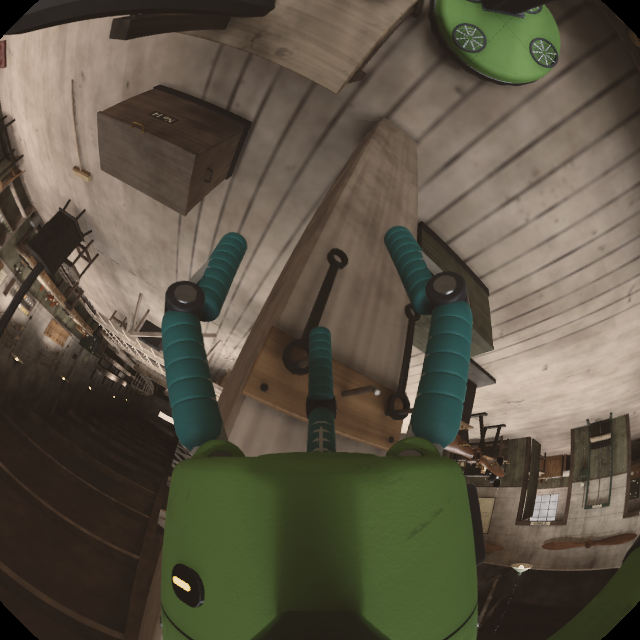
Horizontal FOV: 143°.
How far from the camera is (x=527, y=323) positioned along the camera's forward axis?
1.814 meters

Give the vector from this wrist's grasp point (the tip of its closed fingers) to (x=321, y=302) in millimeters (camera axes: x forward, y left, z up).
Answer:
(195, -3, 4)

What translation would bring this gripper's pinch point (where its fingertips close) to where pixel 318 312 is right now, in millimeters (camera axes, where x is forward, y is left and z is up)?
(188, 0, -9)

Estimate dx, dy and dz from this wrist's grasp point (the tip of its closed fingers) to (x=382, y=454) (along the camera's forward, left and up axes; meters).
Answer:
(0.208, -0.094, -0.217)

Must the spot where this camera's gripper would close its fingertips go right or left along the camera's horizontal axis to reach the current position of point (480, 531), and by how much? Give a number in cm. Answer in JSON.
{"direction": "right", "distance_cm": 6.0}

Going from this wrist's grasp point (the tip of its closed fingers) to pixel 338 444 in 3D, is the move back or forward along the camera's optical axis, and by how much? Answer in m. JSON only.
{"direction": "forward", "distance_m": 0.182}

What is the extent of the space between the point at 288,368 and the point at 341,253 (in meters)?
0.193

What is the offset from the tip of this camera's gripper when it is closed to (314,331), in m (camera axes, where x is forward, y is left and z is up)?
(0.031, 0.002, -0.025)

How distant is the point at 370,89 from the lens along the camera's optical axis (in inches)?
35.48

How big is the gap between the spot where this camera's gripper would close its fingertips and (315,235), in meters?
0.329

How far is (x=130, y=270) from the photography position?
10.957ft

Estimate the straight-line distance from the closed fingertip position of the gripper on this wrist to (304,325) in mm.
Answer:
224

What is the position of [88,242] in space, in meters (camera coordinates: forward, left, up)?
(3.029, 4.026, 1.348)

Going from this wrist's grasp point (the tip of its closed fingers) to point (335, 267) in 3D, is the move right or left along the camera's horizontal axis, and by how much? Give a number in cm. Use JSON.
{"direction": "right", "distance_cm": 2.3}

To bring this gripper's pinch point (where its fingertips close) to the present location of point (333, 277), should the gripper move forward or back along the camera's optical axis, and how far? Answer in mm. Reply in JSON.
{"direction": "forward", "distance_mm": 221}

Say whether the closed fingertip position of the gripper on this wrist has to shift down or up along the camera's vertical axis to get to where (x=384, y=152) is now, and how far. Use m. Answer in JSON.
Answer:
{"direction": "up", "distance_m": 0.572}

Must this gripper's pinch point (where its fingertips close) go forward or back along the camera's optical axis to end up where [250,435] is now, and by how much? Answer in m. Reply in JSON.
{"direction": "forward", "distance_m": 0.135}

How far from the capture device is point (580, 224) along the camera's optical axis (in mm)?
946
